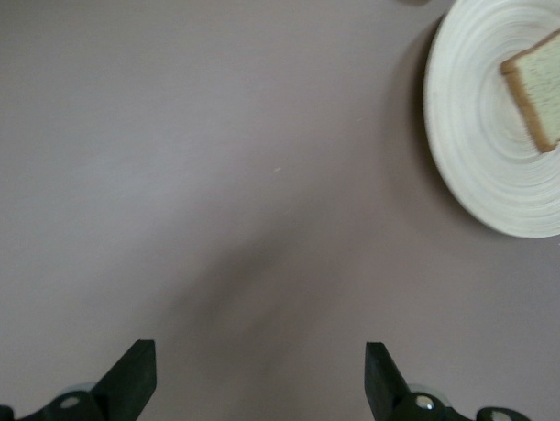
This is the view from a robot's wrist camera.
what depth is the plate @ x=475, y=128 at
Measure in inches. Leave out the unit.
15.3
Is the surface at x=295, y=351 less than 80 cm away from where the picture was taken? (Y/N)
Y
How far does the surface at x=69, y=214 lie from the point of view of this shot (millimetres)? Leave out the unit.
301
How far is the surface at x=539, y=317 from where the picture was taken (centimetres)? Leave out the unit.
43.2
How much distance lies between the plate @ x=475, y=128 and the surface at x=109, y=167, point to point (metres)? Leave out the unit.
0.376
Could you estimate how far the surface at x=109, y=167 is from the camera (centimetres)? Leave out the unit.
30.8
